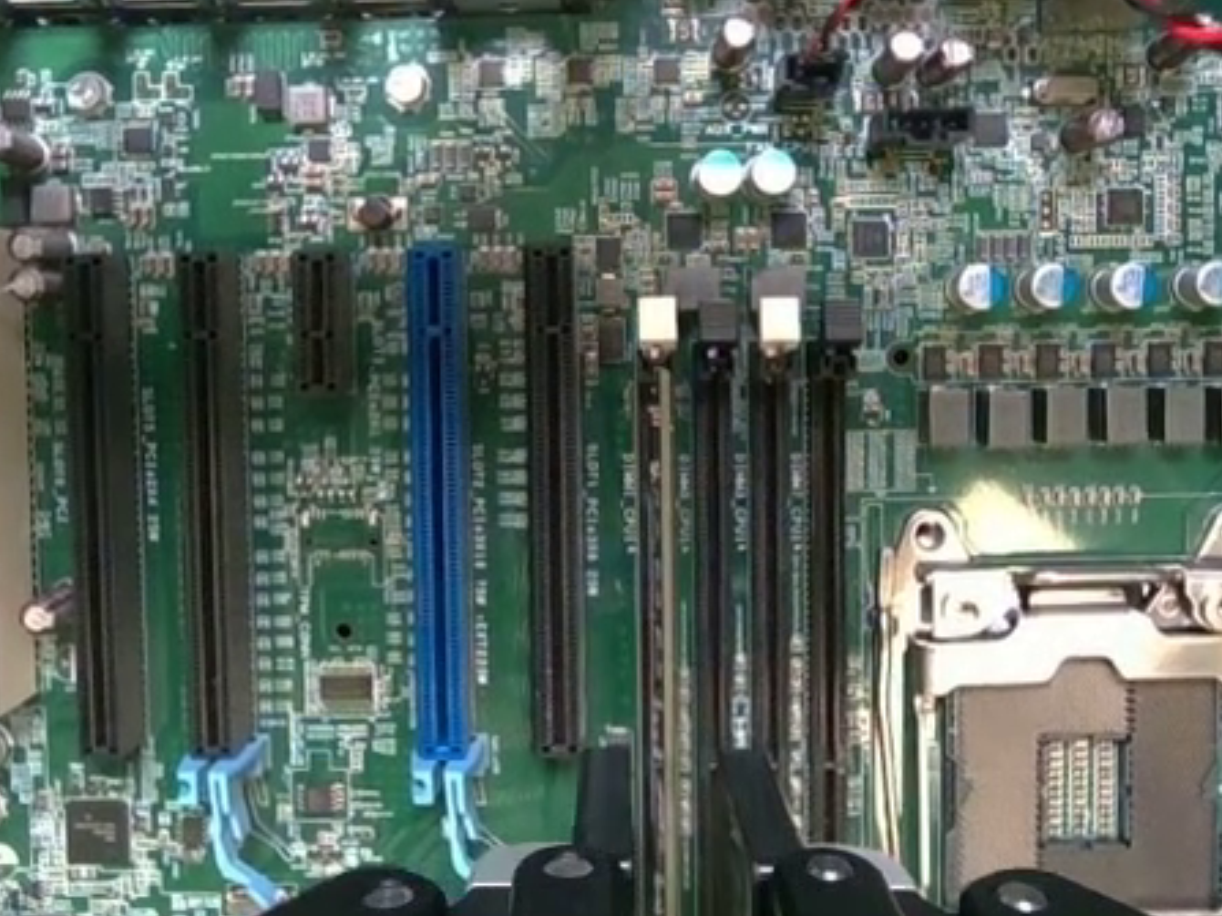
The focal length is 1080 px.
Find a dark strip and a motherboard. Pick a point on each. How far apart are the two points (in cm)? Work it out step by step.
Dark strip: pixel (102, 468), depth ≈ 19.5 cm
Motherboard: pixel (384, 414), depth ≈ 19.8 cm
Difference across the image ≈ 5.2 cm
Depth difference = 19.8 − 19.5 = 0.3 cm
Straight-line distance = √(difference across the image² + depth difference²) = √(5.2² + 0.3²) = 5.2 cm
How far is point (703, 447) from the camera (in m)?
0.195
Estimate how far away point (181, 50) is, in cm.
19.6
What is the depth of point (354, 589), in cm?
19.8
